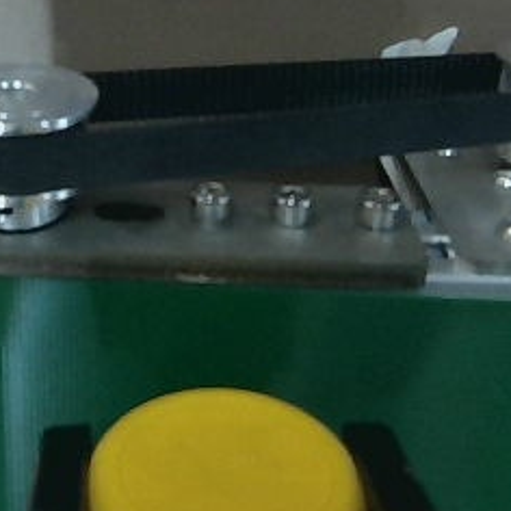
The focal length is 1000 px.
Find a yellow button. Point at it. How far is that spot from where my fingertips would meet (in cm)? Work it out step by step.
Where the fingertips would meet: at (213, 485), depth ≈ 16.0 cm
Yellow button: at (228, 505), depth ≈ 13.4 cm
Forward = object depth − fingertip depth = 13.4 − 16.0 = -2.6 cm
Right of the fingertips ≈ 0.0 cm
Down from the fingertips ≈ -0.7 cm
Total distance = √(forward² + right² + down²) = √((-2.6)² + 0.0² + (-0.7)²) = 2.7 cm
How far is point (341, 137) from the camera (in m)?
0.171
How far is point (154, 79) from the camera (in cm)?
18.0
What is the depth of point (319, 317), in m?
0.167
